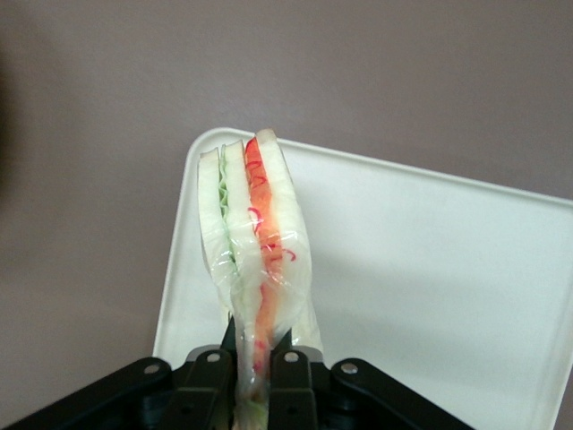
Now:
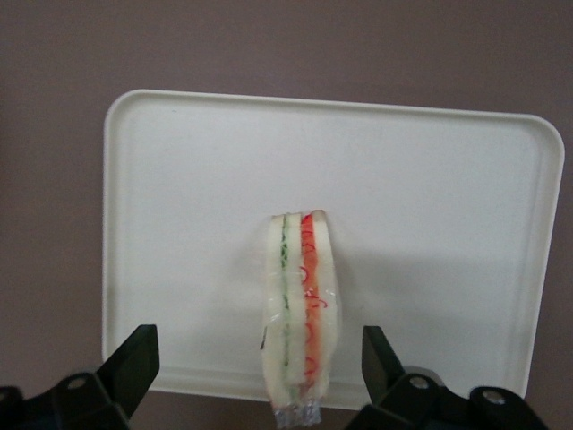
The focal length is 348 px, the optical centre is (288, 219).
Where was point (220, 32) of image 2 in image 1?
[309, 86]
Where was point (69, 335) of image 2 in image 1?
[117, 351]
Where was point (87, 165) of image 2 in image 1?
[161, 191]
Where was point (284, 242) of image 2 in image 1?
moved
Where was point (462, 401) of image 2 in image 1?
on the gripper
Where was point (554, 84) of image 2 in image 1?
out of view
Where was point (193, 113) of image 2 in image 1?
hidden
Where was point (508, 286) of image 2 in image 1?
[540, 353]
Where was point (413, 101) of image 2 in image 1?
[477, 175]
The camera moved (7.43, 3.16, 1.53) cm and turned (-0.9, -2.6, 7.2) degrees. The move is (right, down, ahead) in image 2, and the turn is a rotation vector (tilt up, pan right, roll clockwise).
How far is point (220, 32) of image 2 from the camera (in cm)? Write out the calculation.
In image 1: (309, 86)
Lens distortion: small
Without the rotation = (309, 86) rotated by (0.9, 2.6, -7.2) degrees = (308, 77)
Parallax in x = 308 - 220 = 88 px
Pixels from centre = 308 - 288 = 20 px
Depth = (focal length · move right - pixels from centre · move ahead) / parallax = (348 · 7.43 - 20 · 1.53) / 88 = (2585.64 - 30.6) / 88 = 2555.04 / 88 = 29.0 cm
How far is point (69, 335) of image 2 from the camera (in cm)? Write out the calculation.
In image 1: (117, 351)
Lens distortion: small
Without the rotation = (117, 351) rotated by (0.9, 2.6, -7.2) degrees = (154, 361)
Parallax in x = 154 - 69 = 85 px
Pixels from centre = 154 - 288 = -134 px
Depth = (focal length · move right - pixels from centre · move ahead) / parallax = (348 · 7.43 - (-134) · 1.53) / 85 = (2585.64 - (-205.02)) / 85 = 2790.66 / 85 = 32.8 cm
